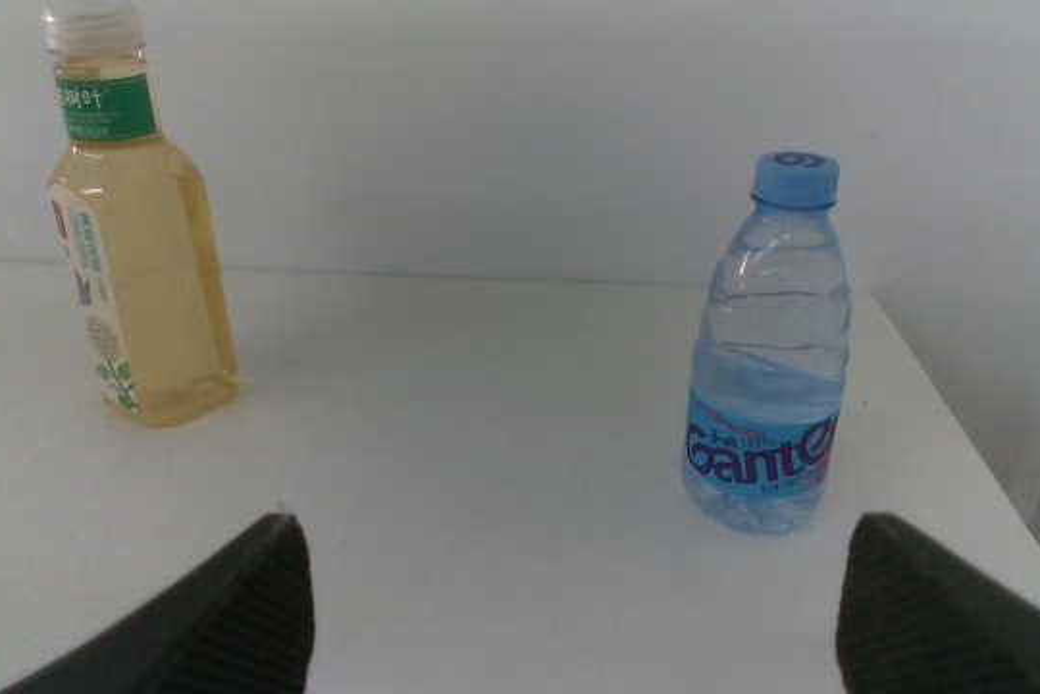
From the image, the width of the bottle at x=769, y=365 is estimated at 59 millimetres.
The distance from the camera to the bottle at x=769, y=365 comes out to 354 millimetres.
At full length, the bottle at x=769, y=365 measures close to 162 millimetres.
